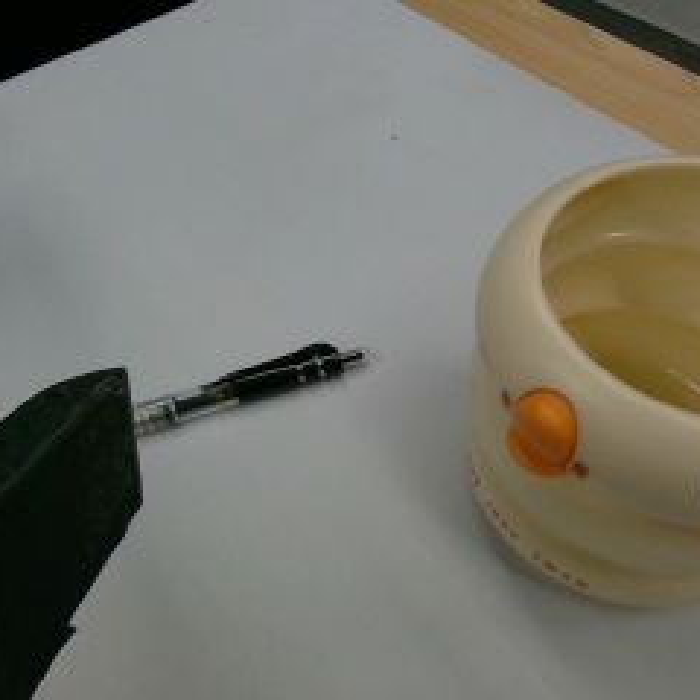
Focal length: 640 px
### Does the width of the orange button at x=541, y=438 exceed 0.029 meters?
no

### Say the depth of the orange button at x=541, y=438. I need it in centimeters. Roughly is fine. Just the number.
14

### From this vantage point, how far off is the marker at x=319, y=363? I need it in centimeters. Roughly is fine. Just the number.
25

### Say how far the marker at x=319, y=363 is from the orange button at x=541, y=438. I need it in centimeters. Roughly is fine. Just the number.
13

